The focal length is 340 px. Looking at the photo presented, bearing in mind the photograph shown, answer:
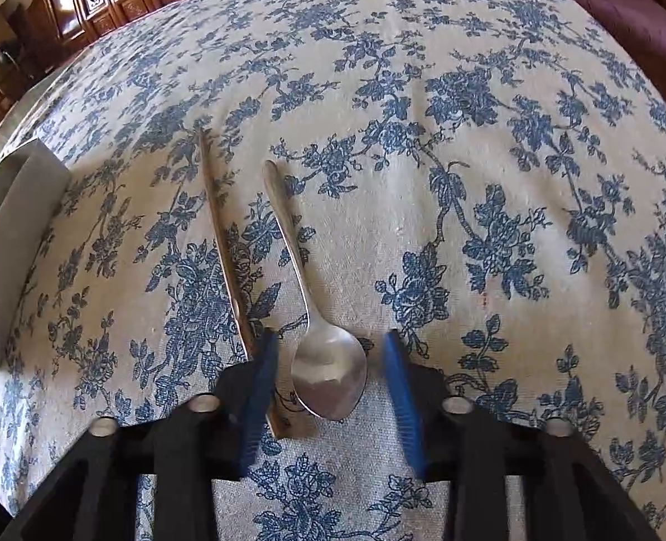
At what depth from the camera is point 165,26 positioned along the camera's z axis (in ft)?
1.35

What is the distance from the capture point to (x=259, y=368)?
3.87 inches

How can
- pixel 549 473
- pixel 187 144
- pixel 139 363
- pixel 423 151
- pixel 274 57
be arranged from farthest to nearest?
1. pixel 274 57
2. pixel 187 144
3. pixel 423 151
4. pixel 139 363
5. pixel 549 473

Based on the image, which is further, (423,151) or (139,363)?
(423,151)

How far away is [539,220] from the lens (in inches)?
5.50

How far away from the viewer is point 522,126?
0.17 meters

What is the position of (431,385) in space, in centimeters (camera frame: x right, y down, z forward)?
(2.7, 3.2, 9.0)

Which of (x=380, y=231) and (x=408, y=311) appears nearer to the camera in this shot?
(x=408, y=311)

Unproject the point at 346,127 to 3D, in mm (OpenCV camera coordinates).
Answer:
(8, -85, 192)

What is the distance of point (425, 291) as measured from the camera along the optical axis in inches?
5.42

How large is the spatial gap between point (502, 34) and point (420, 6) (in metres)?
0.10

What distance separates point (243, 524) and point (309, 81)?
0.880ft

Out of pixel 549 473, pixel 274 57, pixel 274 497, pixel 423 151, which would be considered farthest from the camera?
pixel 274 57

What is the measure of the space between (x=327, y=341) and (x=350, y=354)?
1.1 cm

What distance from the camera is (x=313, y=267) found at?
154 millimetres

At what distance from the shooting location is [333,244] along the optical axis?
15.7 cm

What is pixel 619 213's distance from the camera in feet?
0.43

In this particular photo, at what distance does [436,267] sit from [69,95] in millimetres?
620

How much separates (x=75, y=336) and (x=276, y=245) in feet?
0.47

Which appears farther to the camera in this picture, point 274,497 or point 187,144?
point 187,144

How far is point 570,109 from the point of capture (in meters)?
0.17

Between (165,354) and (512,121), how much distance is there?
0.23 m

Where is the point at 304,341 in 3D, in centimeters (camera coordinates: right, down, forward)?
(-1.2, 2.9, 13.8)
